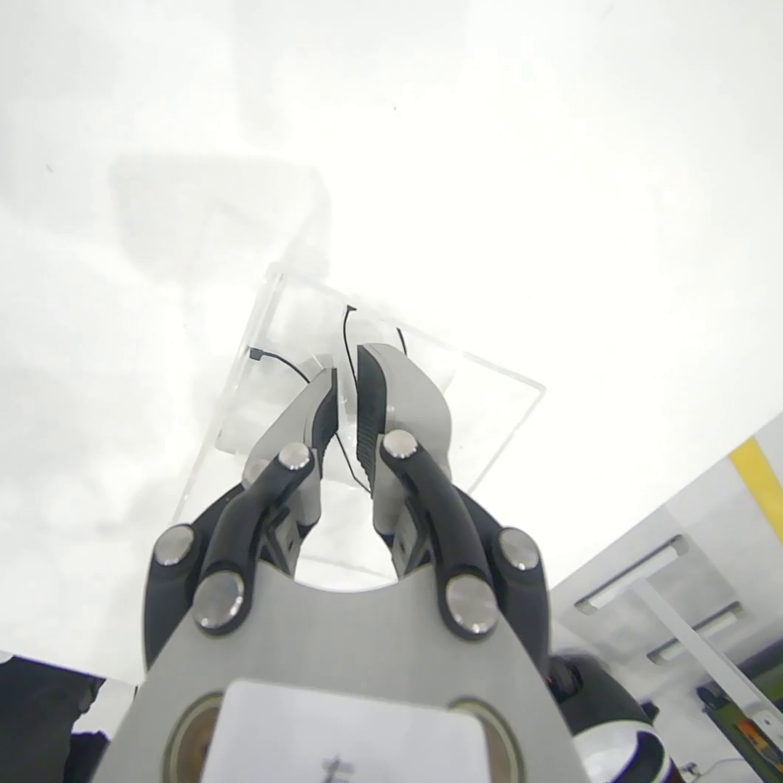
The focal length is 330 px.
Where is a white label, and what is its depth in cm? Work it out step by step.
Pixel: (271, 732)
Endpoints: (215, 731), (483, 731)
Size in pixels = 483 - 215 = 268 px
Physical size ≈ 3.7 cm
Distance from the camera = focal length · physical size / size in pixels = 330 · 3.7 / 268 = 4.6 cm
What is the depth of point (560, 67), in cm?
11.0
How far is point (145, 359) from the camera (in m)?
0.13
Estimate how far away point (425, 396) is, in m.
0.10
